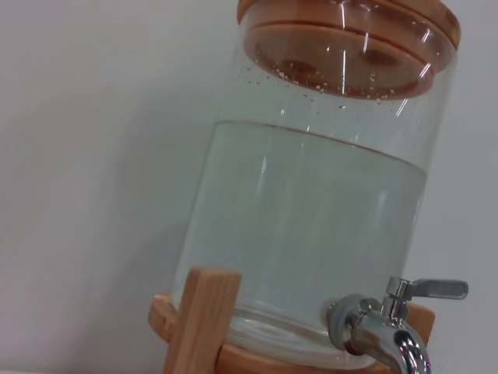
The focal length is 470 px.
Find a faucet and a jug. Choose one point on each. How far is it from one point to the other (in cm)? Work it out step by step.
Faucet: at (366, 326), depth ~ 25.2 cm
Jug: at (310, 192), depth ~ 26.9 cm
Offset in the image plane ~ 7.6 cm
Depth offset = 26.9 - 25.2 = 1.7 cm
Straight-line distance = sqrt(offset in the image plane**2 + depth offset**2) = sqrt(7.6**2 + 1.7**2) = 7.8 cm
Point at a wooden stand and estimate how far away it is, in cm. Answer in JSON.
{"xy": [194, 330], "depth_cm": 23.7}
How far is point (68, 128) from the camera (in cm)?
40.4
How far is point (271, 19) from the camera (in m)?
0.287
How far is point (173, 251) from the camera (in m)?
0.445
